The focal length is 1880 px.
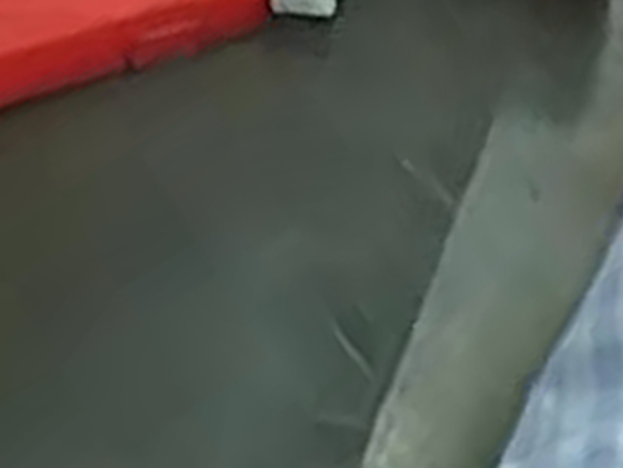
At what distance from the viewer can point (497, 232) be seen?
0.693m

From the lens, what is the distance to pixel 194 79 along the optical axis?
29.43 inches

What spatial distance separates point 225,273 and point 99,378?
0.262ft

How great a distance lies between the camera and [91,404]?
23.30 inches

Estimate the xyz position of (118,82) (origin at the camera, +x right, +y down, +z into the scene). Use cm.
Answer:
(-7.6, -5.9, 73.5)

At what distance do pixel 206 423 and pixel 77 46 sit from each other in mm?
190

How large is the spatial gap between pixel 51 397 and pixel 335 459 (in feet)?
0.299

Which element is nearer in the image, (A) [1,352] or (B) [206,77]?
(A) [1,352]

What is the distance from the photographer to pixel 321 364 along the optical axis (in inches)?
24.67

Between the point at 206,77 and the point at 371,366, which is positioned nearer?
the point at 371,366

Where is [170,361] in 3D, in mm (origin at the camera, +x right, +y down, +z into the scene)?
(-46, 42, 613)

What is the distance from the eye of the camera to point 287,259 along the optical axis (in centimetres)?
67.8

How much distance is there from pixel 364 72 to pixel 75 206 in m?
0.152

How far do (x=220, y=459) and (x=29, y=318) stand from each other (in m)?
0.088

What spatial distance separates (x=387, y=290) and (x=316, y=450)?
0.093 meters

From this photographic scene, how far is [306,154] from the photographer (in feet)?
2.393

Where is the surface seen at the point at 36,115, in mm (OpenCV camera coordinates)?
(-104, -45, 710)

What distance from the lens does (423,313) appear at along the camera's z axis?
642 mm

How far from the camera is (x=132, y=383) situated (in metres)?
0.602

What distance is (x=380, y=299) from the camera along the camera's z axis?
65.7 cm
